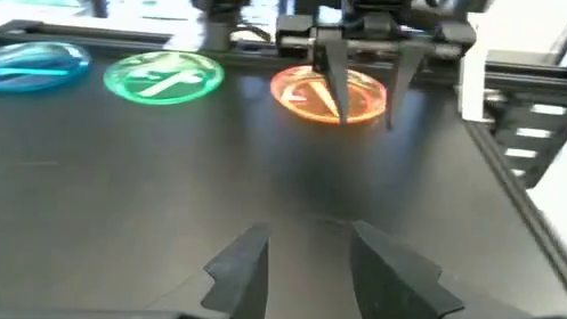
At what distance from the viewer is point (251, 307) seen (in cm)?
7.1

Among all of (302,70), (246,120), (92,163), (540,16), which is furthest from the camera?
(540,16)

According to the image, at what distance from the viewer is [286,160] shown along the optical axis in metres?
0.405

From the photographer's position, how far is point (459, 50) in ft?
1.161

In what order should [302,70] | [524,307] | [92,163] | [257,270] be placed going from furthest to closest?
[302,70] > [92,163] > [524,307] > [257,270]

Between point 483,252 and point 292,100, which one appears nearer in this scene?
point 483,252

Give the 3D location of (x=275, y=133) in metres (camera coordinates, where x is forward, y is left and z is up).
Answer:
(0.445, 0.010, 0.030)

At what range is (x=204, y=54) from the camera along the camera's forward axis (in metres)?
0.576

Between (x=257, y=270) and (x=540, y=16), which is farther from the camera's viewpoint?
(x=540, y=16)

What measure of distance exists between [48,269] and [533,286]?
38.4 cm

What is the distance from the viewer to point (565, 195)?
5.201ft

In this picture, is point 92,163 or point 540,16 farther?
point 540,16

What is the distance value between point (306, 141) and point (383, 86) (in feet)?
0.660

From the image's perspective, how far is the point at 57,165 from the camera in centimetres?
36.8

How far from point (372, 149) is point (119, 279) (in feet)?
0.977

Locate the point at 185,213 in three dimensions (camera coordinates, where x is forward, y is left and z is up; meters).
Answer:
(0.331, 0.089, -0.049)

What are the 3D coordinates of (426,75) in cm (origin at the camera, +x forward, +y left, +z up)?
(59.2, -22.4, 13.2)

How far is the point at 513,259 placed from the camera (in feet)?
1.051

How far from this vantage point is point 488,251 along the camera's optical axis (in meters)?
0.325

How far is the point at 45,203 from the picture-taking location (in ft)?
1.073

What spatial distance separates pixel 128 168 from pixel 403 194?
0.925 ft

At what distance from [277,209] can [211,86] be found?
237 millimetres

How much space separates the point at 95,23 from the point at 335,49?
51.9 cm
